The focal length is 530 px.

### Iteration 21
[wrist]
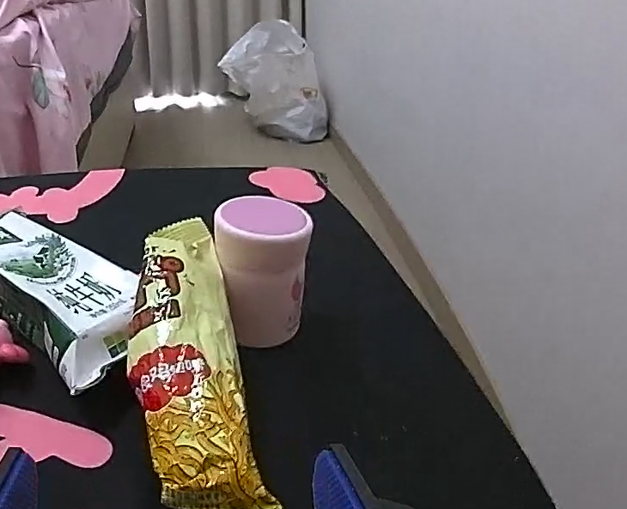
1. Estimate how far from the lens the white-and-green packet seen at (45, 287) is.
Looks like 24.3 centimetres.

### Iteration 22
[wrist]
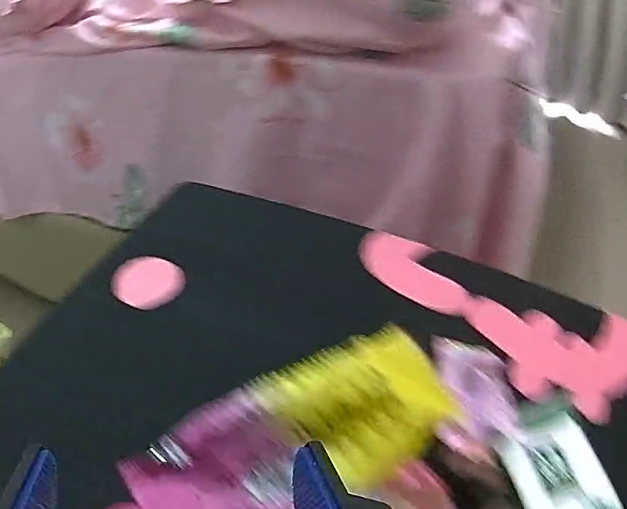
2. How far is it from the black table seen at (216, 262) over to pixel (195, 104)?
Best guess: 26.2 centimetres.
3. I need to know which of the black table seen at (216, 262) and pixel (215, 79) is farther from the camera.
Pixel (215, 79) lies farther out.

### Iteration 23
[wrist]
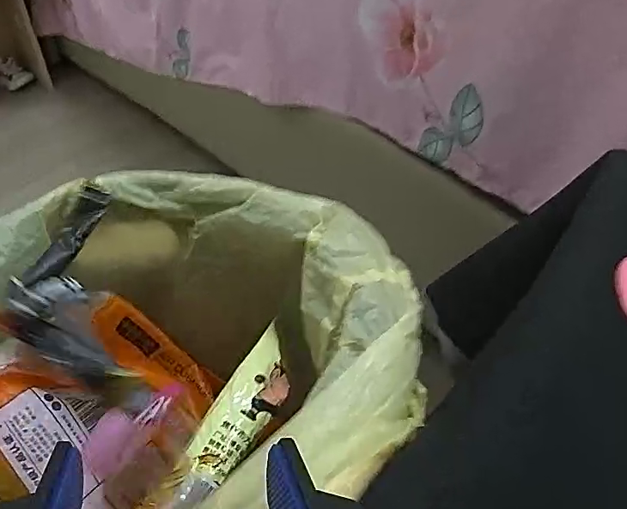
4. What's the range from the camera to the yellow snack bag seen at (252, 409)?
About 21.4 centimetres from the camera.
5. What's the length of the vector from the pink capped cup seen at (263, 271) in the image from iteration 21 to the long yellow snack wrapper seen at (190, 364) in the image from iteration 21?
Close to 7.1 centimetres.
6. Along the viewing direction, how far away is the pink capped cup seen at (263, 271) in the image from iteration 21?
It's roughly 25.9 centimetres from the lens.
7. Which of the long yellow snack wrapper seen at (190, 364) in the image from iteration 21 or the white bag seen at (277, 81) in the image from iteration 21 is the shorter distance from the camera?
The long yellow snack wrapper sits closer.
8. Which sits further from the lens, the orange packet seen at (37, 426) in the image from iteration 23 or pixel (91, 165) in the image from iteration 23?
Pixel (91, 165) in the image from iteration 23, it's more distant.
